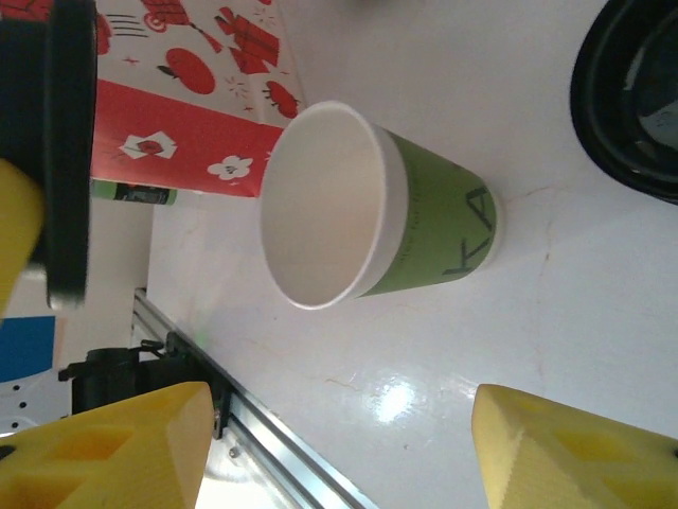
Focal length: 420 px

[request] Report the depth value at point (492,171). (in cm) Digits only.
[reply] 23.3
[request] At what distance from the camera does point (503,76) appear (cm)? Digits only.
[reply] 22.9
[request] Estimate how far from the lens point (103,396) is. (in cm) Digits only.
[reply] 43.6
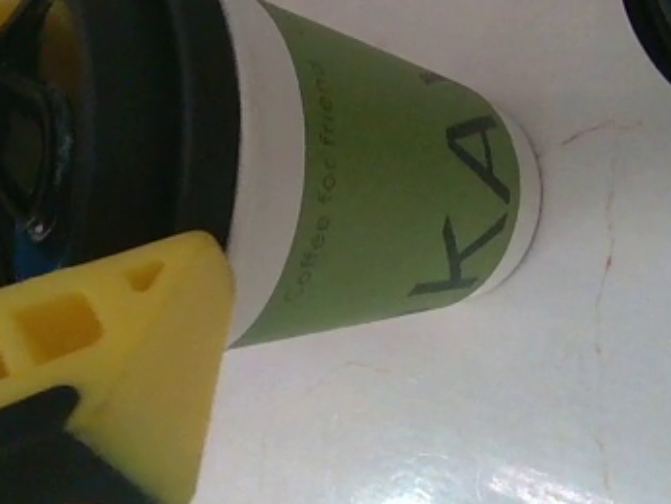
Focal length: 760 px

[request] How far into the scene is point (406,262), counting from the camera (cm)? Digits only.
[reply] 17.0
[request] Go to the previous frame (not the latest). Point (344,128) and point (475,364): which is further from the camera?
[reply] point (475,364)
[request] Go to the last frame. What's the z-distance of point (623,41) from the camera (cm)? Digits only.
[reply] 19.3
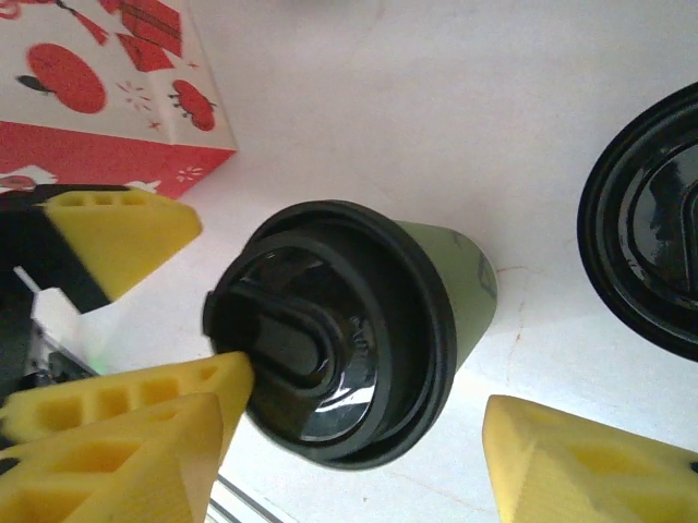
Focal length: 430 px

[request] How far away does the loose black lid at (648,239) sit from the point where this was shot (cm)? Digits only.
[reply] 15.6
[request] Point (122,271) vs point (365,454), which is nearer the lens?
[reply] point (365,454)
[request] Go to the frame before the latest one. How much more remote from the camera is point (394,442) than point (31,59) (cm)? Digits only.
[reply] 10.2
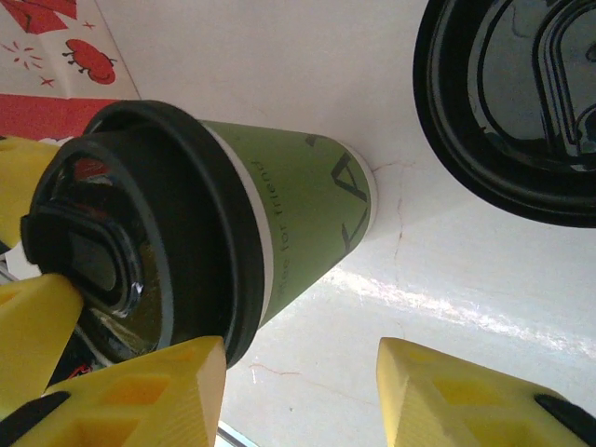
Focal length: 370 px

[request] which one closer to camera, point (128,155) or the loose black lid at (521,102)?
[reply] point (128,155)
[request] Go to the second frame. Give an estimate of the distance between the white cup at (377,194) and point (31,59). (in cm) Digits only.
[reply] 7.3
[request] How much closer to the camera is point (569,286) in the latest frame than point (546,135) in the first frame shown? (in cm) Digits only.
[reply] 6.9
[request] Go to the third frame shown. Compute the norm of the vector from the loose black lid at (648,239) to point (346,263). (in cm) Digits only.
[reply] 11.7
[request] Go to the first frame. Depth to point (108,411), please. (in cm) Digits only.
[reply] 7.5
